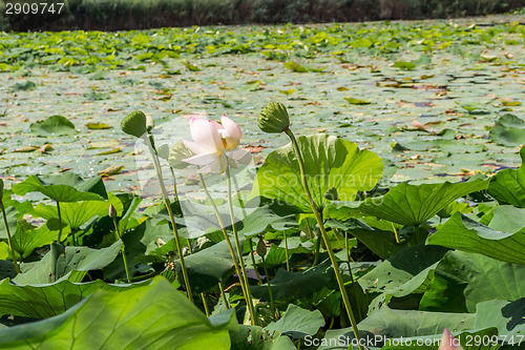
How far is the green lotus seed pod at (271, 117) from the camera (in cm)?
231.7
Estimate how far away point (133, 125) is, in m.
2.43
